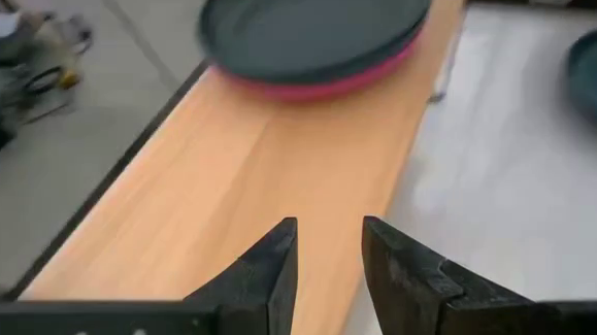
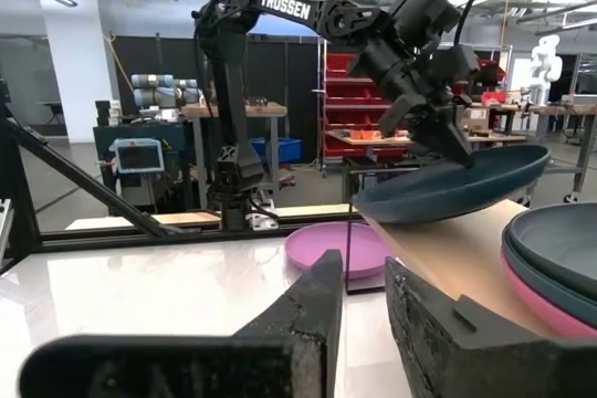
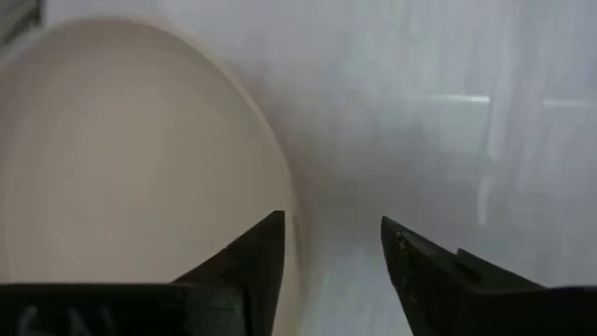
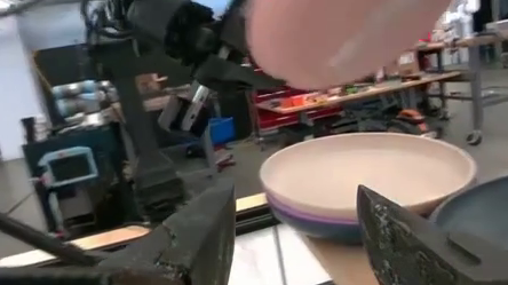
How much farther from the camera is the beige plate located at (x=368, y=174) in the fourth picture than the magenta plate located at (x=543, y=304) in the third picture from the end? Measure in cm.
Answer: 25.3 cm.
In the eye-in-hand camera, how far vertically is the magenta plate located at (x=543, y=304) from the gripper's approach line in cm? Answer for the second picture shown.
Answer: 5.9 cm down.
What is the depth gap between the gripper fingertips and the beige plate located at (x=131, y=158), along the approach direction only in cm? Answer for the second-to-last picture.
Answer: 8.0 cm.
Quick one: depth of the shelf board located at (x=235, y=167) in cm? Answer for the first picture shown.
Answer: 24.2 cm.
